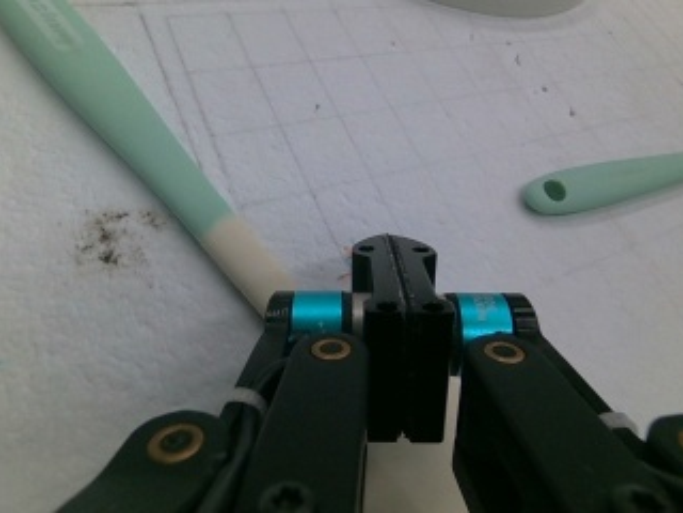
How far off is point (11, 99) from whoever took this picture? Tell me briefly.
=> Measured from the camera, point (11, 99) is 11.7 cm away.
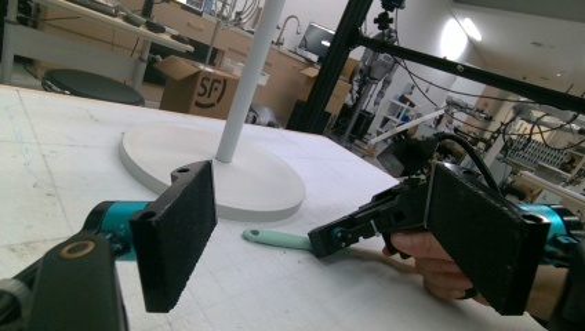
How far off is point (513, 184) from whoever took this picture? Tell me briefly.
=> Measured from the camera, point (513, 184) is 332.5 cm away.
